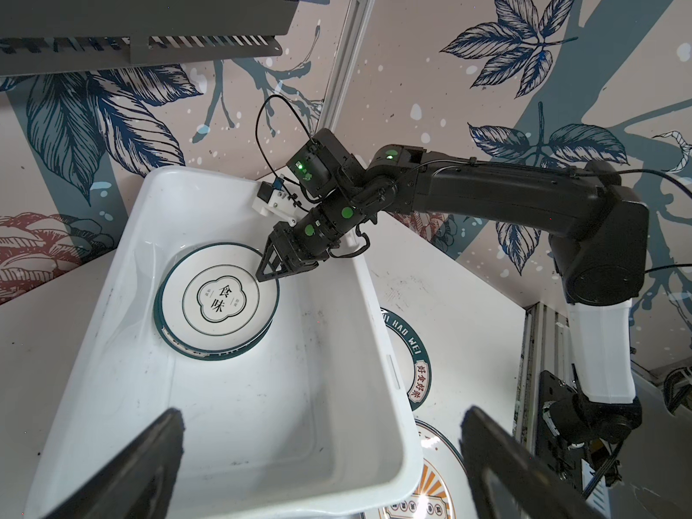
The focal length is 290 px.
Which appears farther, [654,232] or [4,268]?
[654,232]

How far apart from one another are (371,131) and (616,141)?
0.495m

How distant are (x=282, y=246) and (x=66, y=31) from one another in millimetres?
280

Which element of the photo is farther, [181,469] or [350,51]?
[350,51]

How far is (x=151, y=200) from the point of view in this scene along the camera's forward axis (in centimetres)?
37.7

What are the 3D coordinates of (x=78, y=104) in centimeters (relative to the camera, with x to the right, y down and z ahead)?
(-33.9, -18.3, 33.6)

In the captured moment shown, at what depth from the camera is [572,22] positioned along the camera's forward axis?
1.706 ft

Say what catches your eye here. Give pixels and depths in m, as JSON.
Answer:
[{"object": "white plate", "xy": [222, 301], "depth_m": 0.466}, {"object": "green-rimmed plate", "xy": [213, 355], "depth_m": 0.403}]

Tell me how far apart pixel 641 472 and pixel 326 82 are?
98.8cm

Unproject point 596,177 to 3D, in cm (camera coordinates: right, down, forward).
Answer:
(25.4, -7.9, 32.1)

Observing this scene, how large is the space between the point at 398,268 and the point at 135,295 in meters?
0.518

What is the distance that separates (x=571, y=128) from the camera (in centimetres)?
59.2

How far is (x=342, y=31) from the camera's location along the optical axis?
69.2 cm

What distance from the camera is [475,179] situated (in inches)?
12.75

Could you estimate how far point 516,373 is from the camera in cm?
61.9

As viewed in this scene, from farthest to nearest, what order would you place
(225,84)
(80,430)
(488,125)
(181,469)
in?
(488,125) → (225,84) → (181,469) → (80,430)

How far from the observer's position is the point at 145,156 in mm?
451

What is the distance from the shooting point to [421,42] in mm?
642
